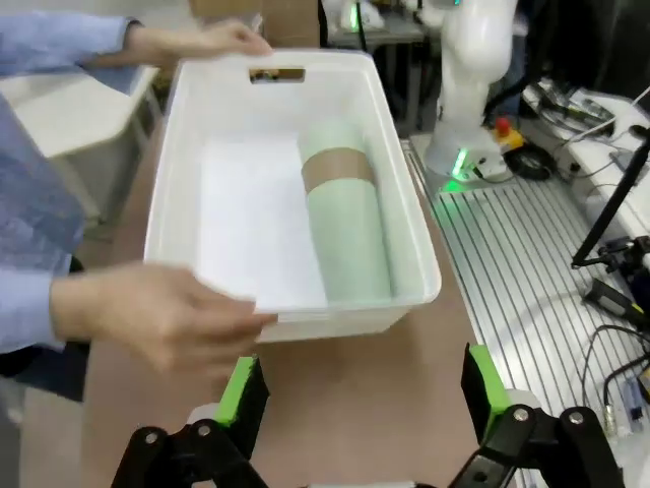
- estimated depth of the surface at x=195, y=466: 3.4 in.
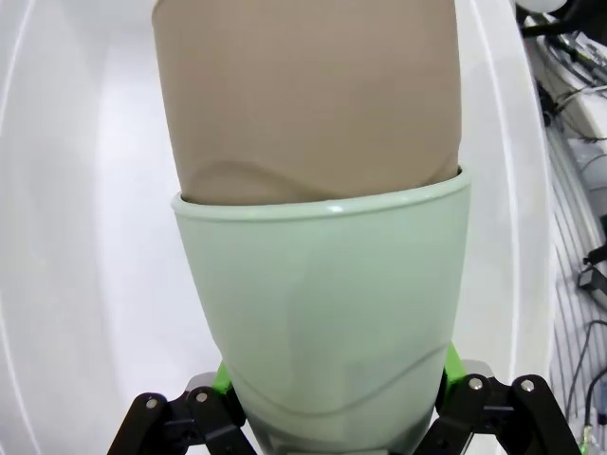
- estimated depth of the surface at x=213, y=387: 3.9 in.
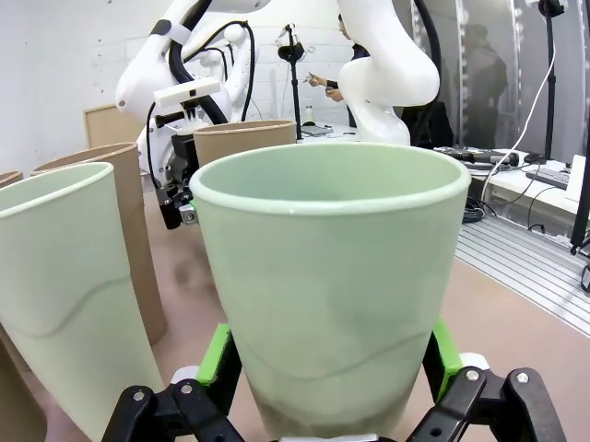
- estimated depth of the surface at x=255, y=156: 4.9 in.
